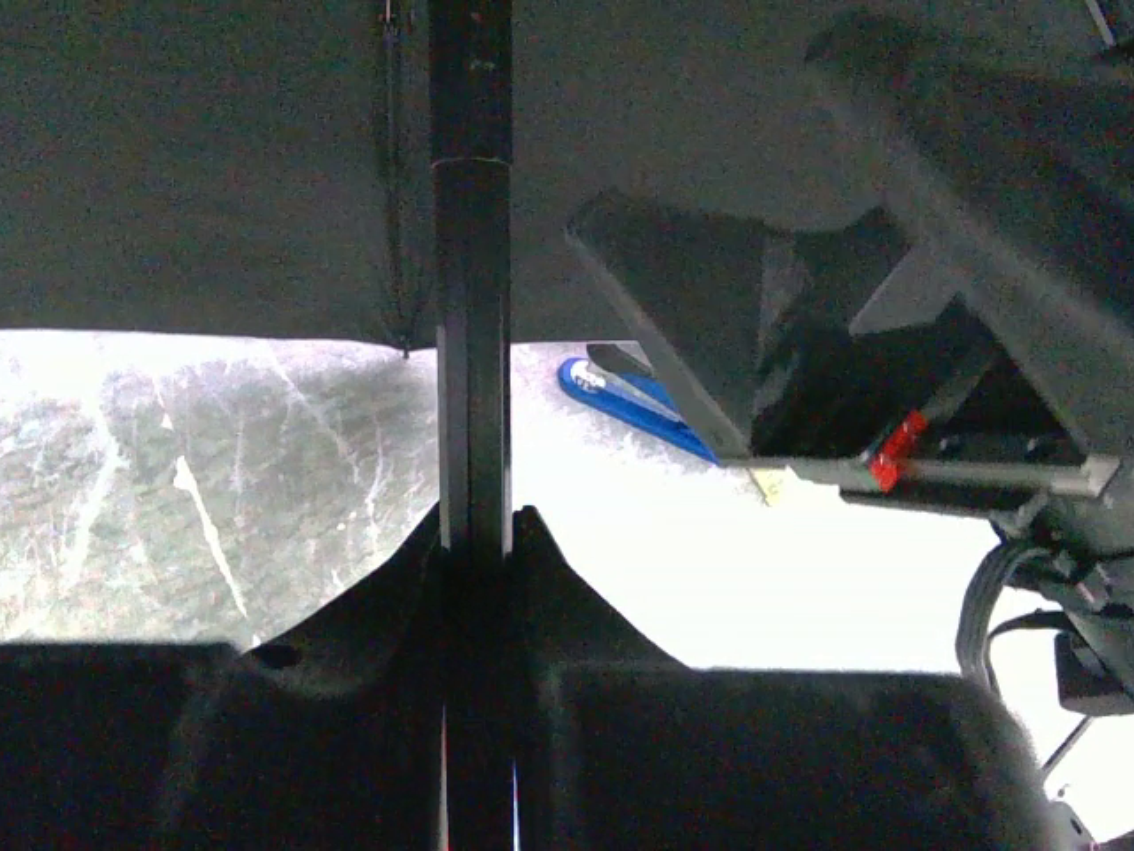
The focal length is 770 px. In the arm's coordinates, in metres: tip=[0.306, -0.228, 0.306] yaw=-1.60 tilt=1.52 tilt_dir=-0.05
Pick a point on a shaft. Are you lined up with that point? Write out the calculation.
Shaft: pixel (473, 320)
Where the gripper would land if lowered straight down: (276, 794)
Error right in the image ~ -0.024 m (as if seen from straight overhead; perspective puts the point's pixel right of the landing spot)
Error up in the image ~ -0.006 m (as if seen from straight overhead; perspective puts the point's pixel above the landing spot)
Image right, in the arm's axes = (cos(yaw), sin(yaw)) = (cos(-1.60), sin(-1.60)) = (-0.029, -1.000)
Image up, in the arm's axes = (-sin(yaw), cos(yaw)) = (1.000, -0.029)
Move = error right * image right + error up * image up = -0.024 * (-0.029, -1.000) + (-0.006) * (1.000, -0.029) = (-0.005, 0.024) m
New position = tip + move = (0.306, -0.228) + (-0.005, 0.024) = (0.301, -0.204) m
Distance to move = sqrt((-0.005)**2 + 0.024**2) = 0.025 m
Lined up (within 0.02 m)? 0.025 >= 0.02, so no
